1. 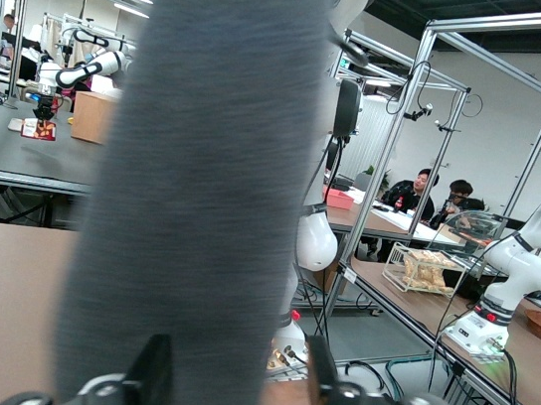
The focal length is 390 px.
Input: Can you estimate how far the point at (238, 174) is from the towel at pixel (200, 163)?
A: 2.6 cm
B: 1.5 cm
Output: B
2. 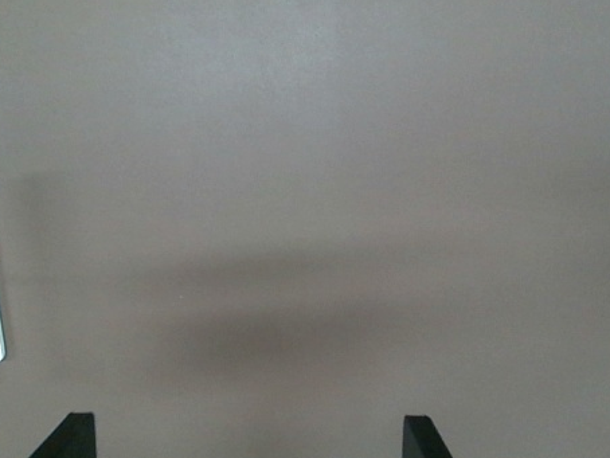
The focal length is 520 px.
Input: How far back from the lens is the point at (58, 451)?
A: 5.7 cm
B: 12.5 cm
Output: B
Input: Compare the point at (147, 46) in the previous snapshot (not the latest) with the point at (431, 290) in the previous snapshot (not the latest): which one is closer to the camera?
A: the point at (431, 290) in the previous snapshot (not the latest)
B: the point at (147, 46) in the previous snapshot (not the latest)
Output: B
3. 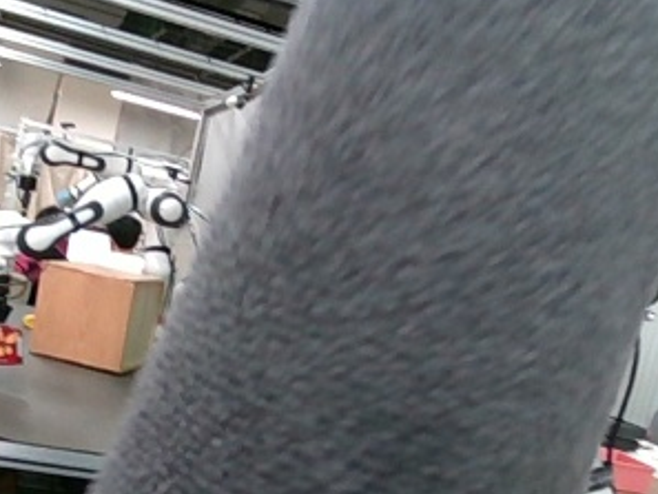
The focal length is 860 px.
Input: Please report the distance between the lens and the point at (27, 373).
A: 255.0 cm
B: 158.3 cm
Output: A
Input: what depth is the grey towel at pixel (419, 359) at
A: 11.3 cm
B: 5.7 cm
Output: A
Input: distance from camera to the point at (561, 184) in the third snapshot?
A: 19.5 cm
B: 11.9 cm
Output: B
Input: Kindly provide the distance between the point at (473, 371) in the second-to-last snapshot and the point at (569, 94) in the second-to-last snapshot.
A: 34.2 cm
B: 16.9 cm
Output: A
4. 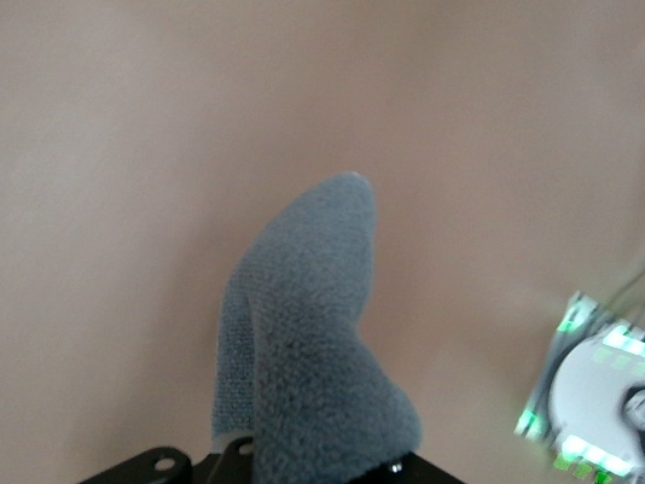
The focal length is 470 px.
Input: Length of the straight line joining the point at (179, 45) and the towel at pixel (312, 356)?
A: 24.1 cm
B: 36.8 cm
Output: B
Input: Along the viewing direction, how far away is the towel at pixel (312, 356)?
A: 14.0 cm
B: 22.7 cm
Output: A
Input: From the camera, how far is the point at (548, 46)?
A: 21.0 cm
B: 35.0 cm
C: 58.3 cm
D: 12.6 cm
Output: C
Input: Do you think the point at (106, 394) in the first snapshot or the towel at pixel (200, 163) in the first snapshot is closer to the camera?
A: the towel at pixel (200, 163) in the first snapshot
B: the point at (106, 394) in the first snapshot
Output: B
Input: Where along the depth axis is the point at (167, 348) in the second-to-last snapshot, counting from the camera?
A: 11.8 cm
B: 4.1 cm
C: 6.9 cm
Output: A
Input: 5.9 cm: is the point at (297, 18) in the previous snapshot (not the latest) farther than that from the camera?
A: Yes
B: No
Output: A
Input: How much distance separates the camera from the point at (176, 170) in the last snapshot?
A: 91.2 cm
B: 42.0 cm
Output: B
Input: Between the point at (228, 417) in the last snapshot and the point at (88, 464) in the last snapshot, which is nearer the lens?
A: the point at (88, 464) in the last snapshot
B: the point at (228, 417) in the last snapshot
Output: B
